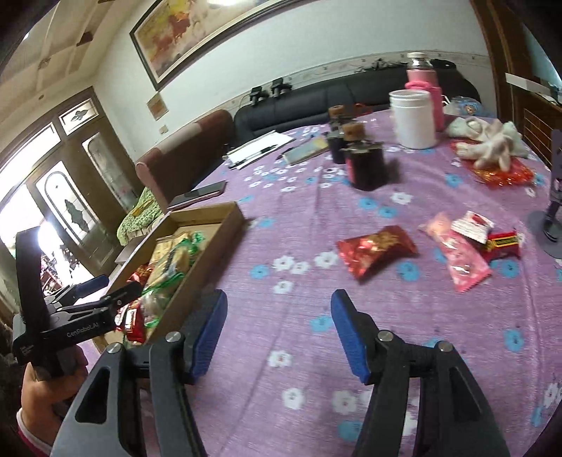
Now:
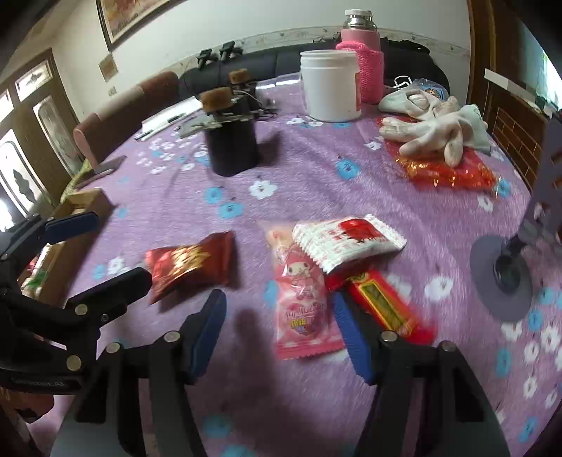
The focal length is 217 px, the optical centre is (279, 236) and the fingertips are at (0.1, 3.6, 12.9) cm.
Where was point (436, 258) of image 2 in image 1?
[513, 224]
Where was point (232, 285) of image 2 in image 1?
[414, 256]
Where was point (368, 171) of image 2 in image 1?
[464, 181]
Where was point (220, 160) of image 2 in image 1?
[364, 178]
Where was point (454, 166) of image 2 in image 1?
[507, 171]
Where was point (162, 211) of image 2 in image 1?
[319, 218]
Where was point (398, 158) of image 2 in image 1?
[474, 170]
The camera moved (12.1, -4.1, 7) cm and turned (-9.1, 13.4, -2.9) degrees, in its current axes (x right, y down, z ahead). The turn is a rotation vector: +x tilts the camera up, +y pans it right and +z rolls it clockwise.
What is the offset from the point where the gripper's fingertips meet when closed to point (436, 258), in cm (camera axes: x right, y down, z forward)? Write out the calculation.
Same point in image 1: (513, 224)
Lens distortion: large, but it has little effect on this depth
Without the rotation = (513, 224) rotated by (9.1, -13.4, 2.9) degrees = (428, 203)
Disparity in y = 203 - 258 = -55 px
Pixels from centre = 203 - 236 = -33 px
Depth = (focal length * move down - pixels from centre * move ahead) / disparity = (217 * (-4.1) - (-33) * 7) / (-55) = (-889.7 - (-231)) / (-55) = -658.7 / (-55) = 12.0 cm
Right of the camera ≈ 10.8 cm
Down from the camera ≈ 1.5 cm
From the fingertips = (right, down, depth) - fingertips = (10.8, 1.5, 12.0) - (0.1, 3.6, 12.9) = (10.7, -2.1, -0.9) cm
Between the fingers? no
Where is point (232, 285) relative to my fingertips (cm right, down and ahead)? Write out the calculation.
Same point in image 1: (414, 256)
Lens distortion: too large to triangulate
Depth by eye ≈ 14.5 cm
Right of the camera ≈ -3.3 cm
Down from the camera ≈ 3.4 cm
From the fingertips = (right, down, depth) - fingertips = (-3.3, 3.4, 14.5) - (0.1, 3.6, 12.9) = (-3.4, -0.2, 1.6) cm
Between the fingers? no
